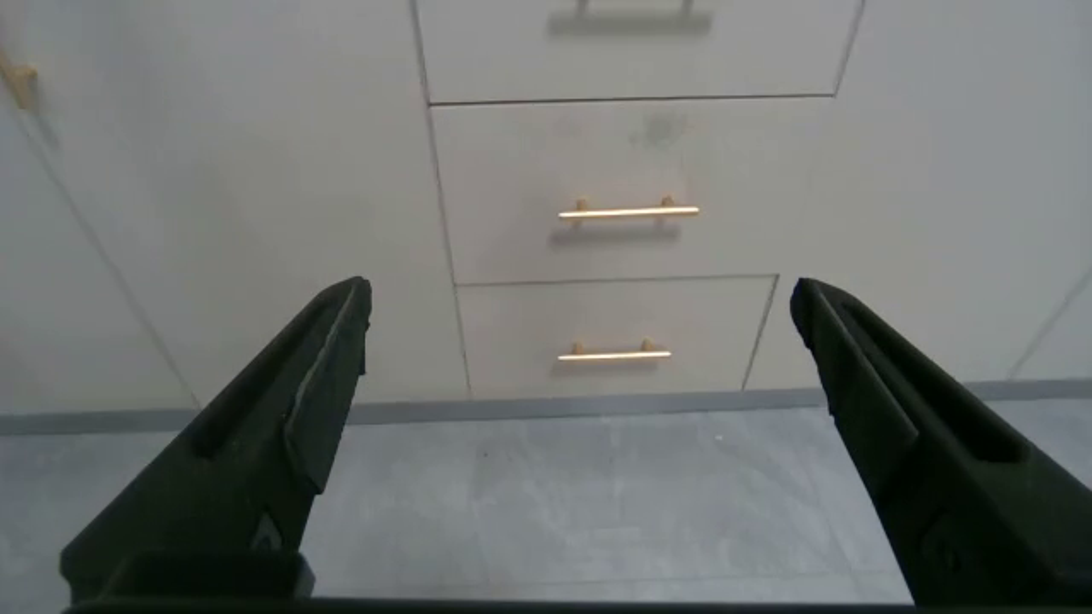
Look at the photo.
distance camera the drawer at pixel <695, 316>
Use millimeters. 724 mm
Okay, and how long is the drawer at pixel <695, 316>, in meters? 0.389 m
